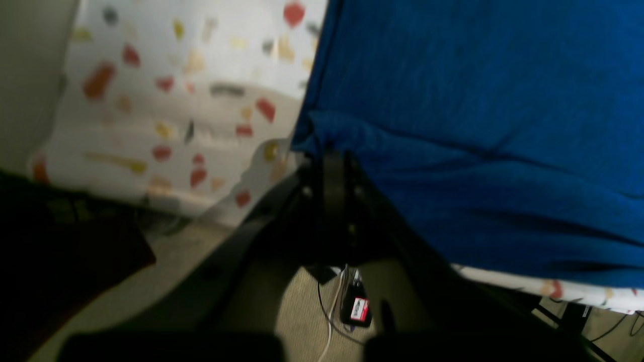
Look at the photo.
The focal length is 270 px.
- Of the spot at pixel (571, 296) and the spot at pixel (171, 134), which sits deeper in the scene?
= spot at pixel (571, 296)
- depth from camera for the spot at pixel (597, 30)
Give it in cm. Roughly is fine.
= 18
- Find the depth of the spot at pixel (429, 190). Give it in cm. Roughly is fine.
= 17
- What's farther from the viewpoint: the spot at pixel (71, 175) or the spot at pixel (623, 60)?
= spot at pixel (623, 60)
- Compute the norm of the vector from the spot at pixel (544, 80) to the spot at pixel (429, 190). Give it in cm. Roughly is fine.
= 11
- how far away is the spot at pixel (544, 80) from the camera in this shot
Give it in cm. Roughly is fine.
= 19
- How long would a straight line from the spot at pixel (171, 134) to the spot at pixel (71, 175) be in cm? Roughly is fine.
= 5
